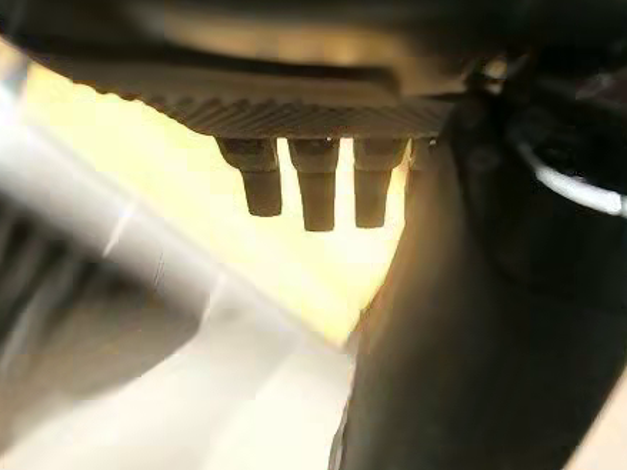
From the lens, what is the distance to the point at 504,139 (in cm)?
4.8

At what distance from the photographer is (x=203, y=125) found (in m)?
0.079

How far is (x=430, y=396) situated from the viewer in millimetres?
61

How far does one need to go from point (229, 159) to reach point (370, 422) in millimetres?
75

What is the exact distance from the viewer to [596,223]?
0.142ft

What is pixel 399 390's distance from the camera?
0.214 ft

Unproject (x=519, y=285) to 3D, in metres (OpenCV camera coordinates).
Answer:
(0.024, 0.006, 0.048)

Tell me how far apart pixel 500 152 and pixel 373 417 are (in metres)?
0.048

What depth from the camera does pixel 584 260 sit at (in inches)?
1.77

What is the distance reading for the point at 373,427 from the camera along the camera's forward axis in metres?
0.072

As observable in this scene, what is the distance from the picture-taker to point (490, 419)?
0.057 m

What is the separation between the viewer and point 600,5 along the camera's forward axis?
4.4 centimetres

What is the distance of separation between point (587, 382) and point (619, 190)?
24mm

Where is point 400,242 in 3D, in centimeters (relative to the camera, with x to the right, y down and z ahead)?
(1.3, 0.1, 6.3)

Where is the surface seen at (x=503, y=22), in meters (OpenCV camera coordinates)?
(0.021, -0.023, 0.047)
